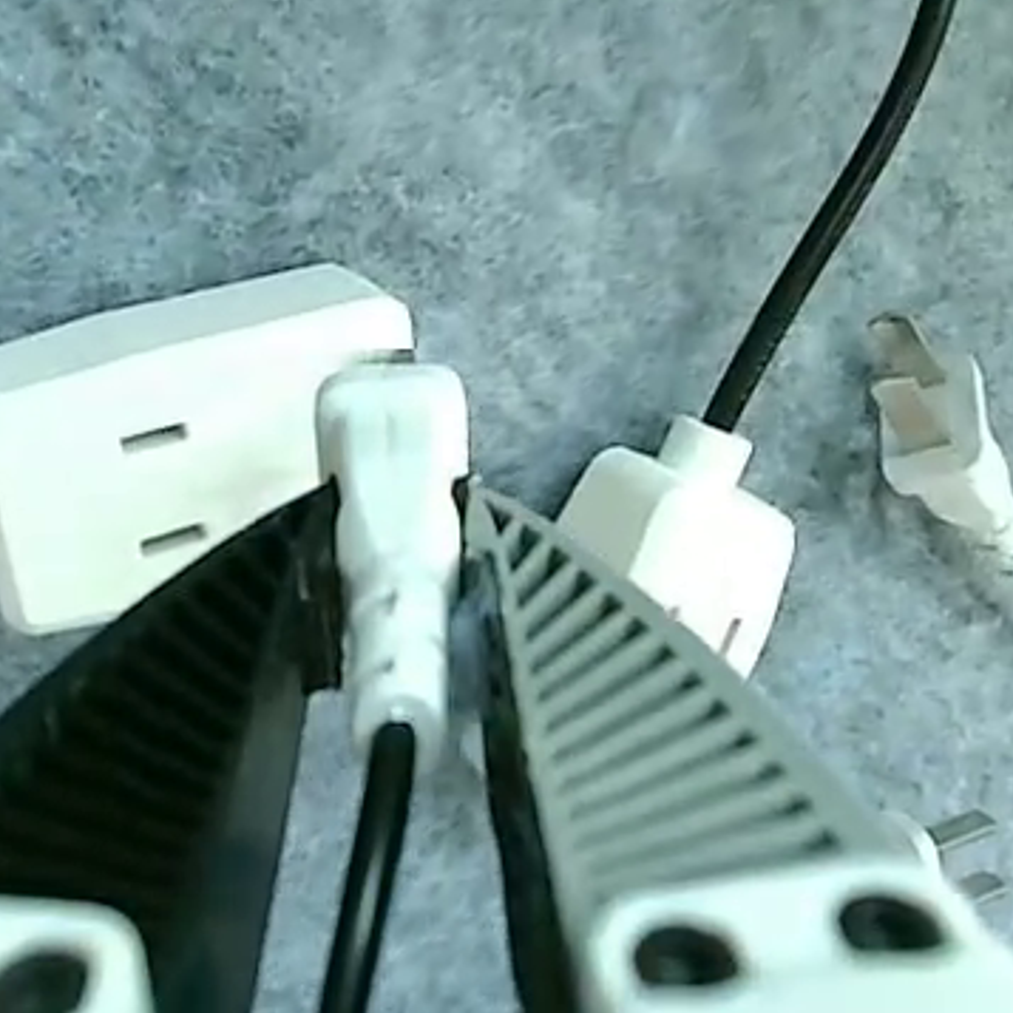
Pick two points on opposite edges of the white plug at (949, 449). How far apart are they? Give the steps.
True size ≈ 1.7 cm
Edges: (886, 472), (991, 435)
Apparent size = √((991 − 886)² + (472 − 435)²) = 111 px
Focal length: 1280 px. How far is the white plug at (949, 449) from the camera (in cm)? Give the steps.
Depth = focal length × true size / apparent size = 1280 × 1.7 / 111 = 19.6 cm
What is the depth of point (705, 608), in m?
0.183
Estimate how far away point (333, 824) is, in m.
0.186
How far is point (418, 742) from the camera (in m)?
0.114
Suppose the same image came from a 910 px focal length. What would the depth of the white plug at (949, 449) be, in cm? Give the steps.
Depth = focal length × true size / apparent size = 910 × 1.7 / 111 = 13.9 cm
